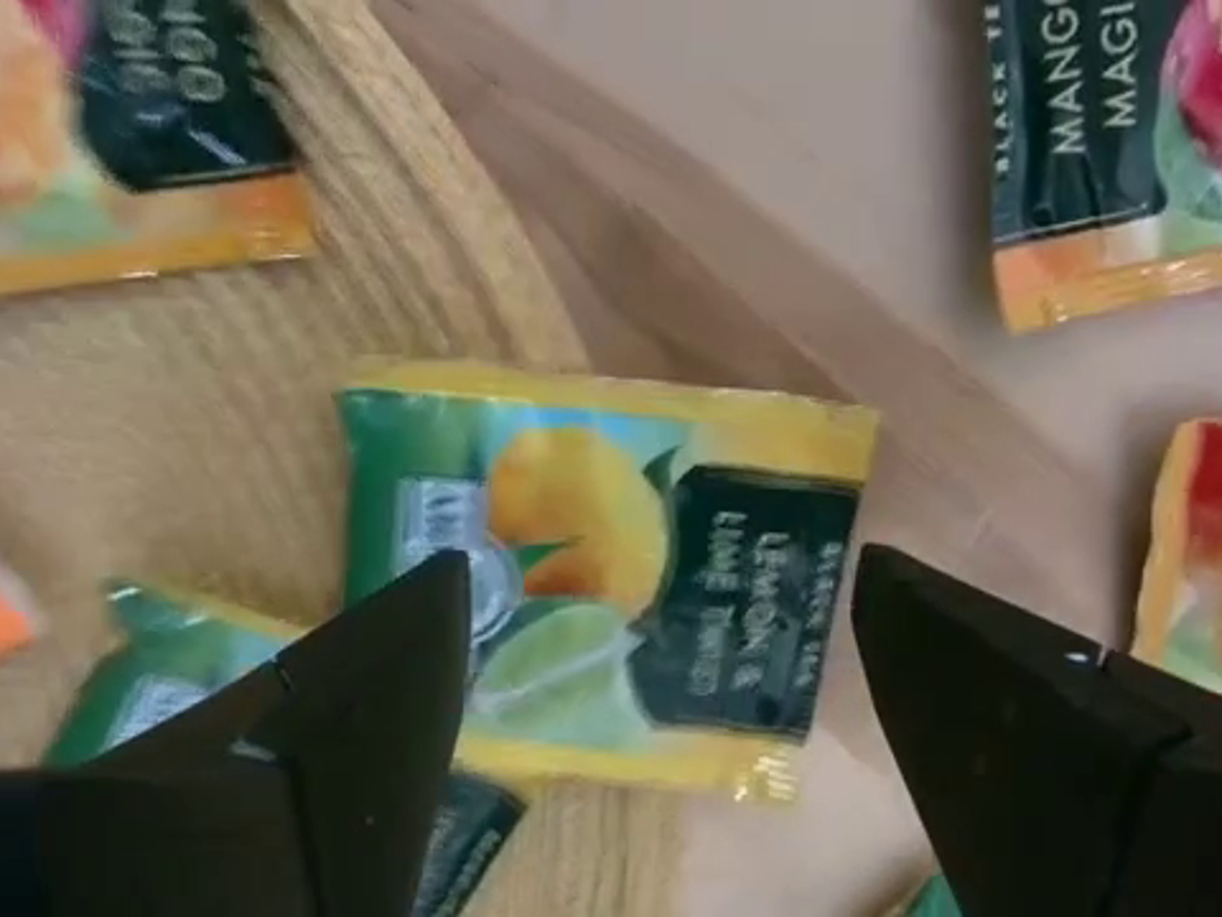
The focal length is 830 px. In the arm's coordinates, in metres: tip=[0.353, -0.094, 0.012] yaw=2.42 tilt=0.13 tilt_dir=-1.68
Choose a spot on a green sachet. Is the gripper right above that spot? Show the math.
Green sachet: pixel (194, 638)
Going straight down, the gripper lands at: (682, 569)
Offset right in the image ≈ -0.075 m
Offset up in the image ≈ -0.016 m
Image right, in the arm's axes = (cos(yaw), sin(yaw)) = (cos(2.42), sin(2.42)) = (-0.751, 0.661)
Image up, in the arm's axes = (-sin(yaw), cos(yaw)) = (-0.661, -0.751)
Move = offset right · image right + offset up · image up = -0.075 · (-0.751, 0.661) + (-0.016) · (-0.661, -0.751) = (0.067, -0.038) m
New position = tip + move = (0.353, -0.094) + (0.067, -0.038) = (0.420, -0.132) m
Length of the move = √(0.067² + (-0.038)²) = 0.077 m
Lined up (within 0.02 m)? 0.077 ≥ 0.02, so no
